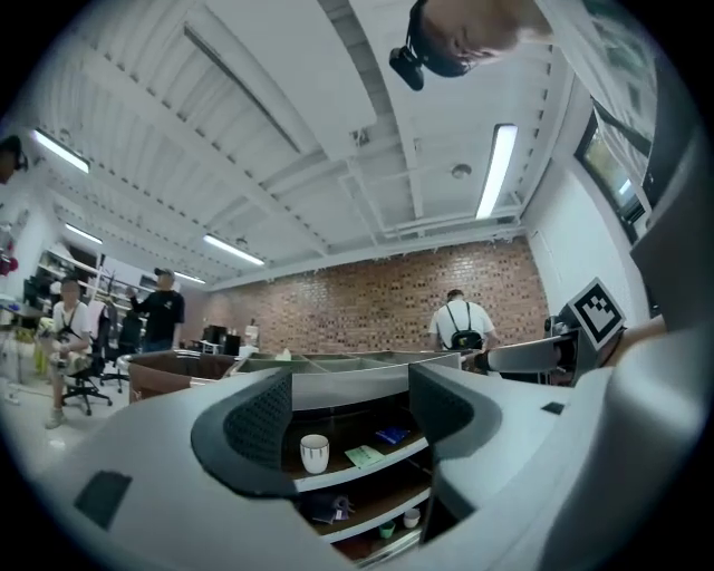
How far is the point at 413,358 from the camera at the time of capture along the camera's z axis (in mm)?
775

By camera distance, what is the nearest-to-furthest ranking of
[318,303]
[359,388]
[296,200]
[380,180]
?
[359,388], [380,180], [296,200], [318,303]

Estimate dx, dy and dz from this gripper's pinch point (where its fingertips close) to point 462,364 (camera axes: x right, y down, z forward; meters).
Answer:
(0.442, 0.289, 0.494)

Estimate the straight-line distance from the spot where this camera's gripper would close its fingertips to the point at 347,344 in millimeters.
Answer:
2718

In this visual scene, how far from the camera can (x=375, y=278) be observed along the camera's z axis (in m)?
2.830

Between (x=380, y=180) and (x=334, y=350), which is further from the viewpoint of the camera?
(x=334, y=350)

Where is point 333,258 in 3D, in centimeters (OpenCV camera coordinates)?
(-45.0, -49.8, 330.4)

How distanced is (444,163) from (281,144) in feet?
5.863

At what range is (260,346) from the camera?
3444 millimetres

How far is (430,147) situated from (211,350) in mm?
6144

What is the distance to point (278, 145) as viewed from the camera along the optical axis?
4.477ft

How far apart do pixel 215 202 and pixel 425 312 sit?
357.9 centimetres

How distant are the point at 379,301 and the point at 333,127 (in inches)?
90.15

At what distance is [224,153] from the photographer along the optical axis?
1317 millimetres

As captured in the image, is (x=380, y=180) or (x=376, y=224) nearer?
(x=380, y=180)

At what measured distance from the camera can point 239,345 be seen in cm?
365.3

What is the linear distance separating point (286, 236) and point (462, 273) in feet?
10.212

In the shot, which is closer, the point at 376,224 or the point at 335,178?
the point at 335,178

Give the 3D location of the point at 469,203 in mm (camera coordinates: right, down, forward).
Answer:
(1671, -1177, 2080)

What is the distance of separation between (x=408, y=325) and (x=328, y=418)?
1.923m

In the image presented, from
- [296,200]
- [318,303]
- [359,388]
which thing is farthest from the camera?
[318,303]

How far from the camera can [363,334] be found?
2608mm

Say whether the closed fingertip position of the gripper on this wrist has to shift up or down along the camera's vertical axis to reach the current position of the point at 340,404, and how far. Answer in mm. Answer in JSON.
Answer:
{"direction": "down", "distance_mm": 238}

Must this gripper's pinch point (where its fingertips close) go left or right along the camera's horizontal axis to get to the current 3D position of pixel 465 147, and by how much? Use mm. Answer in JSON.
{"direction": "right", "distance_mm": 1170}

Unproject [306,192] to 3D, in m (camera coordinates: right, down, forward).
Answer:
(-0.660, -1.215, 2.048)

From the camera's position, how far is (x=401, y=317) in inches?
96.48

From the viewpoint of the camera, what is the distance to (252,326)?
11.532 ft
